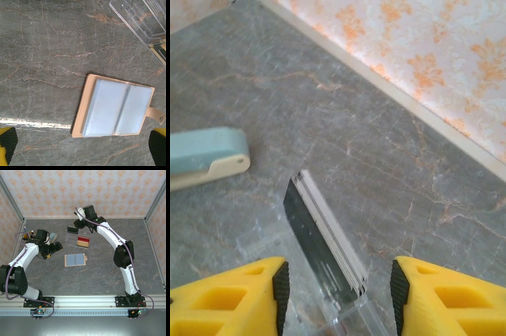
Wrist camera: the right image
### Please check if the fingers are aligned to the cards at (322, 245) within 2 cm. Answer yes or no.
no

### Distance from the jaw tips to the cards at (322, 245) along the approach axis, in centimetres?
6.9 cm

